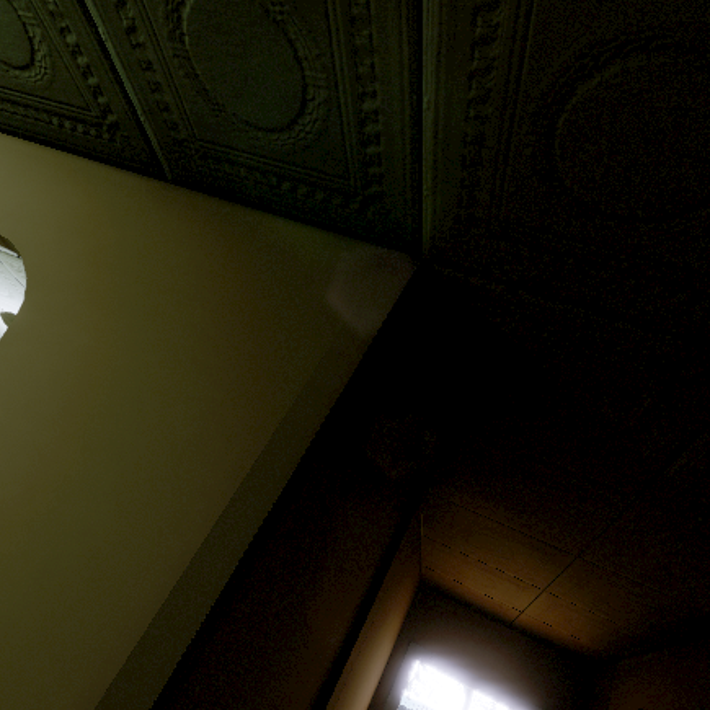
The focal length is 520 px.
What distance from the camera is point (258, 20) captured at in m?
1.29

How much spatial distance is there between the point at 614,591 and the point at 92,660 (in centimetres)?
306

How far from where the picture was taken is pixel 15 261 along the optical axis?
3.49 metres

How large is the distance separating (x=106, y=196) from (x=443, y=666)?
5201mm

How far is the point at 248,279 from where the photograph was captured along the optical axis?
1676 millimetres

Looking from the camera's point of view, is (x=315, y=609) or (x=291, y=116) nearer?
(x=291, y=116)

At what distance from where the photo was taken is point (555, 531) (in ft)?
9.15

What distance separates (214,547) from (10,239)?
1.39 metres

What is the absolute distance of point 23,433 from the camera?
143cm

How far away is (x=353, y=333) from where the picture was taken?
1508mm

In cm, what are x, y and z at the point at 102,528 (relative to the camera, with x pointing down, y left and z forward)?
(41, 59, 126)

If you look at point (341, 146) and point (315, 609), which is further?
point (315, 609)

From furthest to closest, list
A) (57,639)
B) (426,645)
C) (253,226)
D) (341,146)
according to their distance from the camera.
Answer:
(426,645), (253,226), (341,146), (57,639)

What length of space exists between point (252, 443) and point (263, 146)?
887 mm

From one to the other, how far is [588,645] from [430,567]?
153cm

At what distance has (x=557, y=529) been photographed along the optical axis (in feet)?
9.06

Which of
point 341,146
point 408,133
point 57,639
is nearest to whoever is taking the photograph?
point 57,639

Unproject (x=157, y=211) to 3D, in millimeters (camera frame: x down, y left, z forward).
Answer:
(-500, 686, 1916)

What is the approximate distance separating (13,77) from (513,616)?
5.25m

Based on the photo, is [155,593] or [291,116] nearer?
[155,593]

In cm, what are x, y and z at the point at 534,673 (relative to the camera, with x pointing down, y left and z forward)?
(321, -181, 500)

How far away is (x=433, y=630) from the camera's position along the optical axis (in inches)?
210

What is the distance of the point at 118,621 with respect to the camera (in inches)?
44.4
